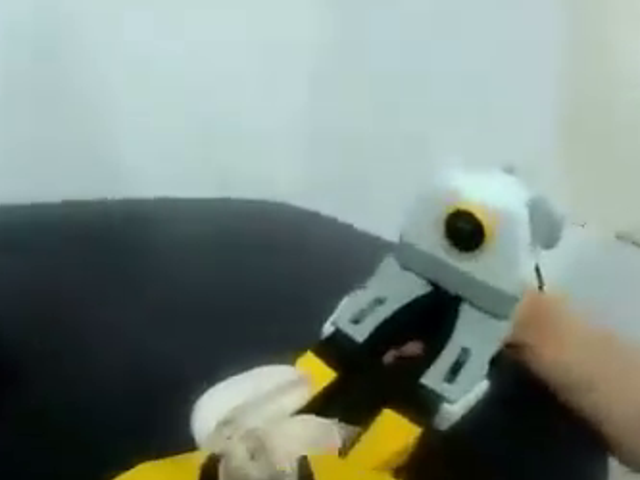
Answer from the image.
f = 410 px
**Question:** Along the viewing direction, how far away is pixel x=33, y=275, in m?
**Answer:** 0.277 m

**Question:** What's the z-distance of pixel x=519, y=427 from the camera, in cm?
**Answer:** 24.7 cm

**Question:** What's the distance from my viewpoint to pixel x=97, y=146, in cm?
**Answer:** 54.3 cm

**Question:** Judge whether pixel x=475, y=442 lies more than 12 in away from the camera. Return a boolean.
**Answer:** false

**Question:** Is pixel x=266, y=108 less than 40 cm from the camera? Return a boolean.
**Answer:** false

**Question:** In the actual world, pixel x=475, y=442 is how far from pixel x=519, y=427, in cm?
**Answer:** 5.5 cm

